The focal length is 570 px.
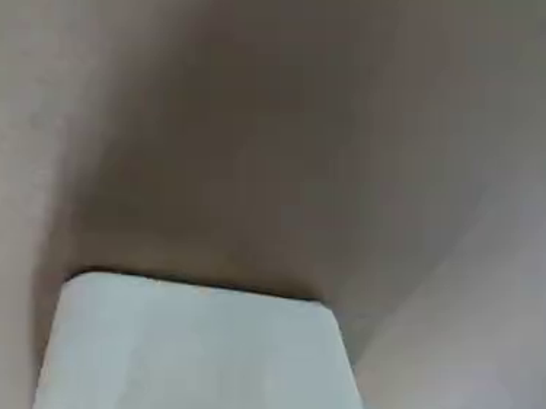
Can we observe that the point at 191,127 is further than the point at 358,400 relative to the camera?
No

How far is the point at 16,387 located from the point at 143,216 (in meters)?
0.151

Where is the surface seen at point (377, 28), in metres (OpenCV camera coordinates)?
(0.033, -0.056, 0.185)

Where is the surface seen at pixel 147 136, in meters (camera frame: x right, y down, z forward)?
(-0.045, -0.024, 0.203)

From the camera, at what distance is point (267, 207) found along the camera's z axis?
0.232 m

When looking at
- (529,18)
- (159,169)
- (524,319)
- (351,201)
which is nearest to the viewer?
(529,18)

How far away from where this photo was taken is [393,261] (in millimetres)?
264

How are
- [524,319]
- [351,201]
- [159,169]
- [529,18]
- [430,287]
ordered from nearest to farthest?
[529,18], [159,169], [351,201], [430,287], [524,319]

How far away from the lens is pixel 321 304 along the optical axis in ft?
0.902

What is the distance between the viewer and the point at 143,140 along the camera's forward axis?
0.669 ft

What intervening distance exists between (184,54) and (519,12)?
0.108 meters

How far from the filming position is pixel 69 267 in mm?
243

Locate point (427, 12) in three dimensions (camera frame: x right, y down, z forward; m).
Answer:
(0.048, -0.060, 0.183)

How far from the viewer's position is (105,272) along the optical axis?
0.798ft

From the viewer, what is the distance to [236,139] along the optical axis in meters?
0.208

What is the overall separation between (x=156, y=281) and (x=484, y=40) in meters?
0.161

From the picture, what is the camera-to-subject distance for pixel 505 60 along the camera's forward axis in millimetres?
197

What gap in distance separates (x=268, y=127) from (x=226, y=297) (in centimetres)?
8.9

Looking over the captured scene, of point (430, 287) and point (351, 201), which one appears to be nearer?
point (351, 201)

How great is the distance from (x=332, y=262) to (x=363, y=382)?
118 mm

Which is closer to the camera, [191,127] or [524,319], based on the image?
[191,127]

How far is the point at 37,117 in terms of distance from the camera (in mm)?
192

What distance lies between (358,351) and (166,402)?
0.465 ft
